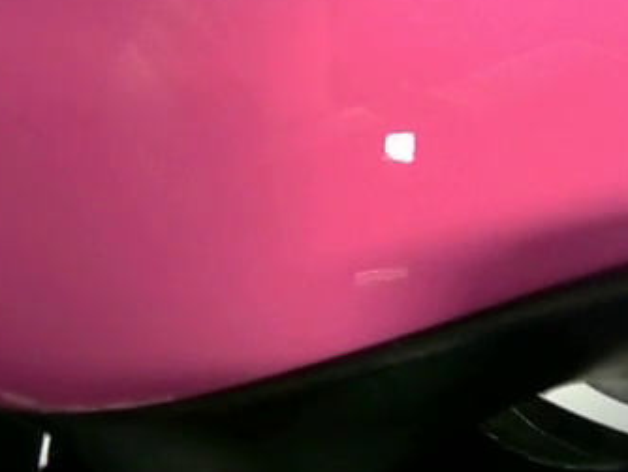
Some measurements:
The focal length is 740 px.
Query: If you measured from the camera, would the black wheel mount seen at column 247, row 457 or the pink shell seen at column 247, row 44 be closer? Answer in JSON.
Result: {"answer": "pink shell"}
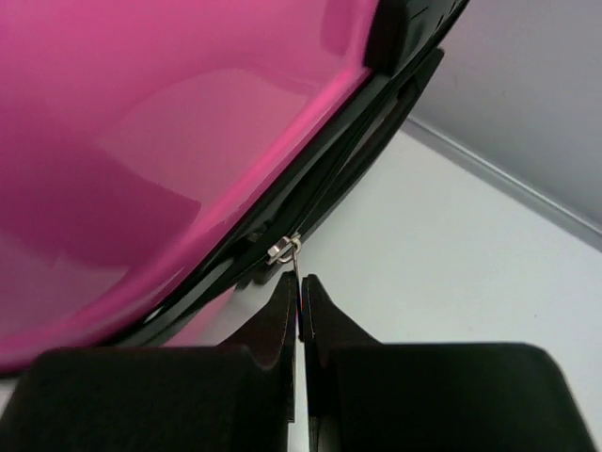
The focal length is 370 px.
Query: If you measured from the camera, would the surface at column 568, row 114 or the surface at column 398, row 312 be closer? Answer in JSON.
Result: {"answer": "surface at column 398, row 312"}
